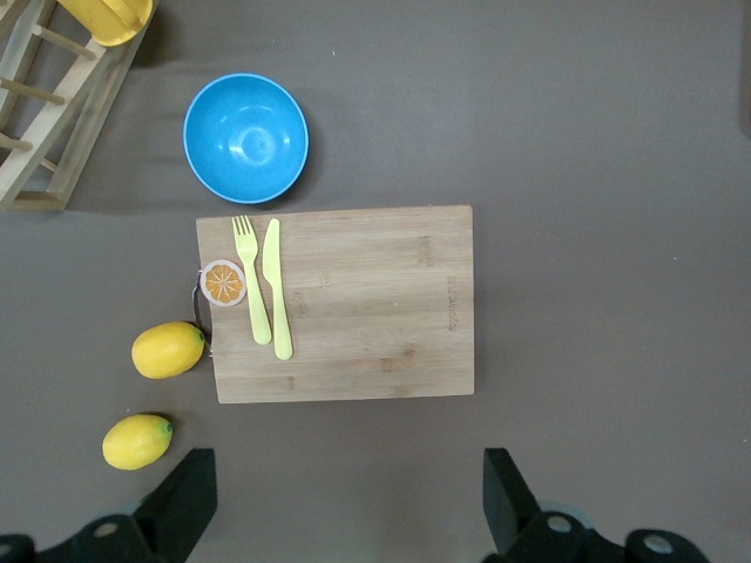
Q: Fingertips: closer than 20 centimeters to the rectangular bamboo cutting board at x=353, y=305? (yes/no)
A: no
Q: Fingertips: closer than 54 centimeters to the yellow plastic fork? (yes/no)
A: yes
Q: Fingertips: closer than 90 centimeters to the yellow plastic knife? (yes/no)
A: yes
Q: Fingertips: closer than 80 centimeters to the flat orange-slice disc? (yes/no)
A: yes
